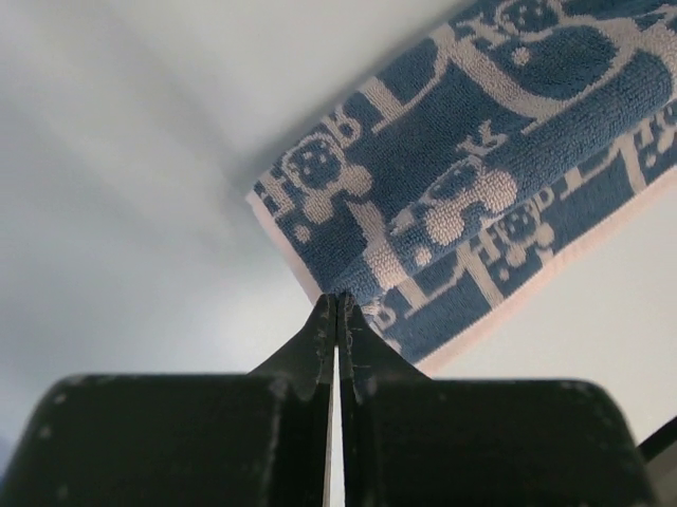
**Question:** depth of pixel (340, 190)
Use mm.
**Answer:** 183 mm

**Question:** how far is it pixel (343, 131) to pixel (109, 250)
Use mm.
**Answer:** 120 mm

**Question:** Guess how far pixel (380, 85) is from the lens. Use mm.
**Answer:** 188 mm

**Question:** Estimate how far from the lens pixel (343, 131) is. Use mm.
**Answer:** 188 mm

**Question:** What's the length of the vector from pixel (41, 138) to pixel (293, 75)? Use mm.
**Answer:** 108 mm

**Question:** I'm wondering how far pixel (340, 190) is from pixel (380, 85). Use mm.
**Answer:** 53 mm

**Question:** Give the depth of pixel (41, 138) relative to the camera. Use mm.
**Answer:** 168 mm

